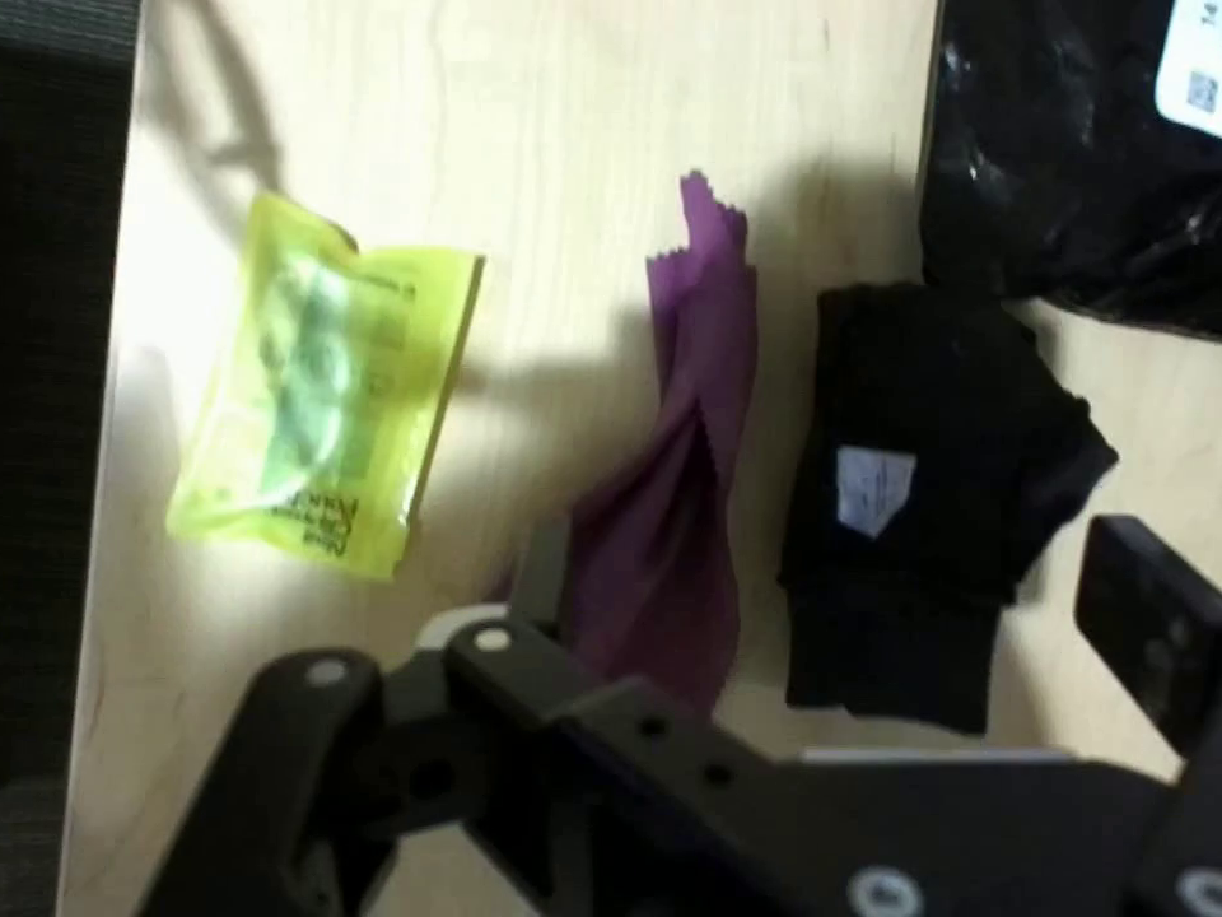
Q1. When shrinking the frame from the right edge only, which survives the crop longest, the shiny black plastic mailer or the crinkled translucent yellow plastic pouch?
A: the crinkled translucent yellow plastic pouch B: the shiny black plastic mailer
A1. A

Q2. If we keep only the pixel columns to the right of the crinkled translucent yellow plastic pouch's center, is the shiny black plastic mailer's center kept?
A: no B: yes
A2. B

